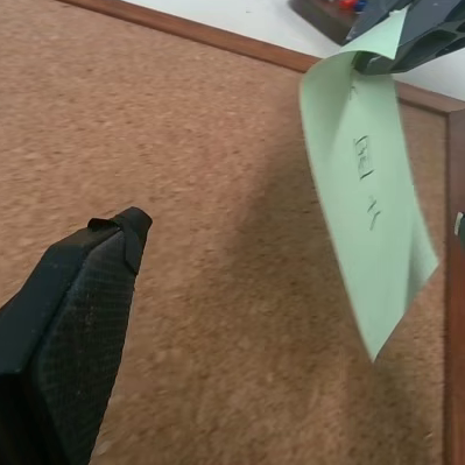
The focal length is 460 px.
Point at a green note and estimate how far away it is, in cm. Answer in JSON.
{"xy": [356, 147], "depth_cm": 10.4}
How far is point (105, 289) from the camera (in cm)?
7.9
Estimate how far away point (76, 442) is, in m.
0.064
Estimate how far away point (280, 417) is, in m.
0.112
